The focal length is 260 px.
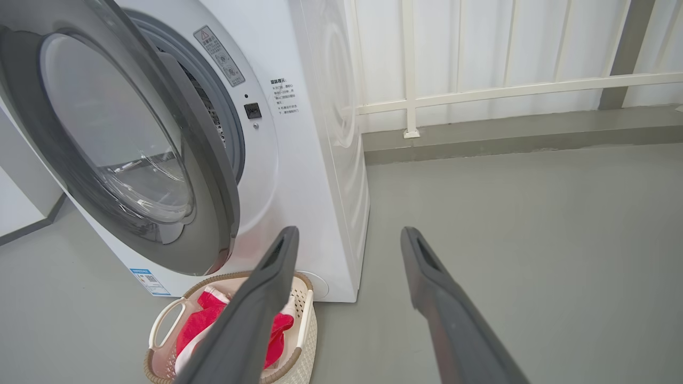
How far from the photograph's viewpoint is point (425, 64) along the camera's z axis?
1.227m

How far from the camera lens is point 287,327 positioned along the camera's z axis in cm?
56.4

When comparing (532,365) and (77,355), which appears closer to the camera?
(532,365)

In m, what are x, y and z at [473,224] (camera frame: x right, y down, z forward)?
(0.425, 0.035, 0.836)

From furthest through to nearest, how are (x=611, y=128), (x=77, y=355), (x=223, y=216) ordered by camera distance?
1. (x=611, y=128)
2. (x=77, y=355)
3. (x=223, y=216)

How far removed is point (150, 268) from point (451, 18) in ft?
4.766

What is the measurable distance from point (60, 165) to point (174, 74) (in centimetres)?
43.4

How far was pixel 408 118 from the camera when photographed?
51.25 inches

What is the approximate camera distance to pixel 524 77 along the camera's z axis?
45.32 inches

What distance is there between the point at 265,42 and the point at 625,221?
1.029 m

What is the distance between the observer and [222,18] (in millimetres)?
330

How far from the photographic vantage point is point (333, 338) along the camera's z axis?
0.600 m

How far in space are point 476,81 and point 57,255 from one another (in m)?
2.094

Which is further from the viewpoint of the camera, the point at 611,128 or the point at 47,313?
the point at 611,128

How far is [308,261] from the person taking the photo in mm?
571

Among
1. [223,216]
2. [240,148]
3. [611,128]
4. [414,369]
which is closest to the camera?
[223,216]

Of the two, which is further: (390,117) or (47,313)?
(390,117)

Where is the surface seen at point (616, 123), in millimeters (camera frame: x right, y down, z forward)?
(1201, -391, 1079)

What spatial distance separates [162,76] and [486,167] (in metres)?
1.173

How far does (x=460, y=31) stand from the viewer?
1.093 metres

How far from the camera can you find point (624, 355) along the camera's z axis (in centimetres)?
46.0

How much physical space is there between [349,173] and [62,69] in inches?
21.16

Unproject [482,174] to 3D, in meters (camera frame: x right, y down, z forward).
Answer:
(0.586, -0.160, 1.075)
